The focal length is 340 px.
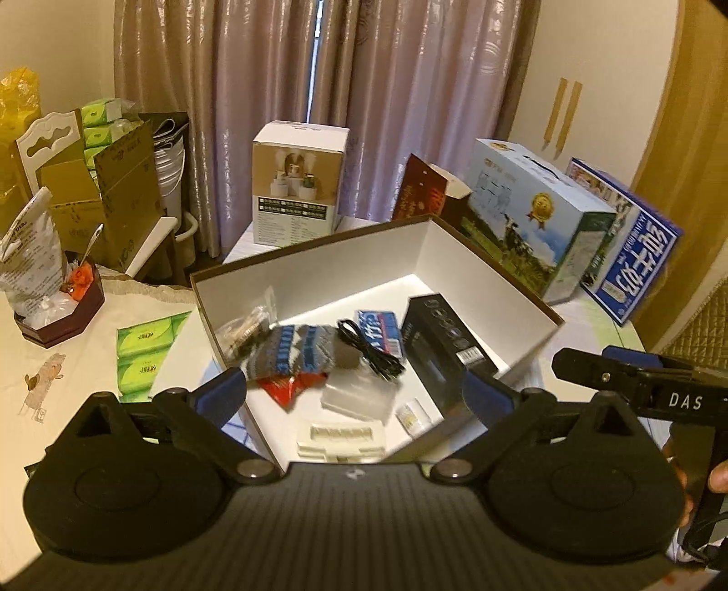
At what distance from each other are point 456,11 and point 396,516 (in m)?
1.427

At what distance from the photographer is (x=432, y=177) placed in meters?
0.469

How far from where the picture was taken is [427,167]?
473 mm

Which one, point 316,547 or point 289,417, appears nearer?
point 316,547

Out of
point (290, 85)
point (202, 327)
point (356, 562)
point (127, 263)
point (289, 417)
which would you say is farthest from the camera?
point (290, 85)

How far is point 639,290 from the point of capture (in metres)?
0.464

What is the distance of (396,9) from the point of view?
36.96 inches

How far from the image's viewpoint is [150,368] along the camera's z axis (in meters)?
0.530

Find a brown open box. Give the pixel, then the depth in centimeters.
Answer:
(492, 272), 41.1 centimeters

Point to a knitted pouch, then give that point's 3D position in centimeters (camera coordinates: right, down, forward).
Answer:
(296, 352), at (-6.2, 6.7, 34.5)

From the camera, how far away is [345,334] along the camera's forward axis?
378mm

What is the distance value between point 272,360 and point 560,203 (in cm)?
44.1

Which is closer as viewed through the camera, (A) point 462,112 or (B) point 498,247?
(B) point 498,247

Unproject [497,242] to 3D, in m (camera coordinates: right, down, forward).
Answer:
(0.253, -0.082, 0.568)

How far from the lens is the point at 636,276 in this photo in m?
0.466

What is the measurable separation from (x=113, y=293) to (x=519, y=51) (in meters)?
1.621

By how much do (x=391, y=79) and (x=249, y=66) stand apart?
576mm

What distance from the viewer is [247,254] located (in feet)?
1.723

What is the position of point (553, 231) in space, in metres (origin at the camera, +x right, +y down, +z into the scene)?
(0.297, -0.085, 0.441)
